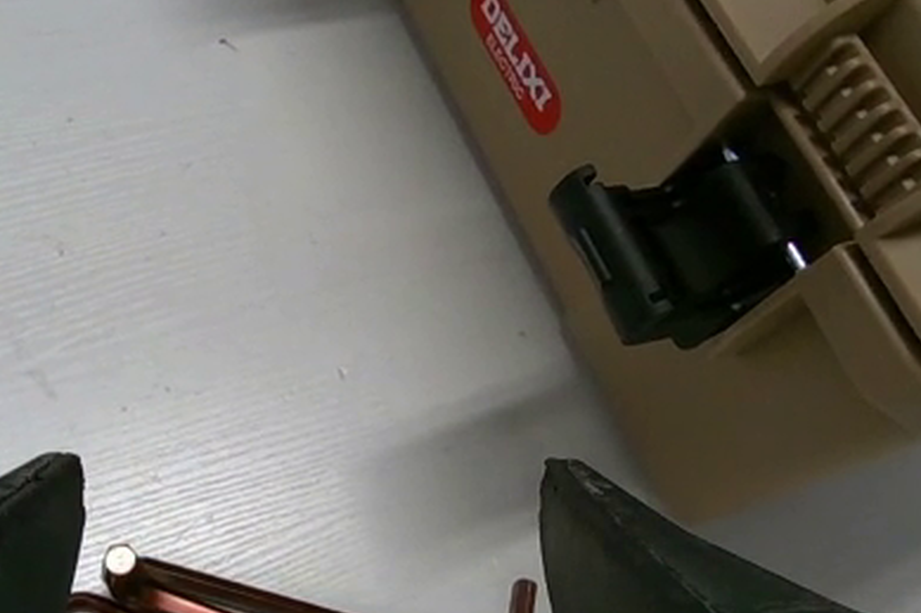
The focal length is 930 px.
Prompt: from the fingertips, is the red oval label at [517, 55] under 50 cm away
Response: yes

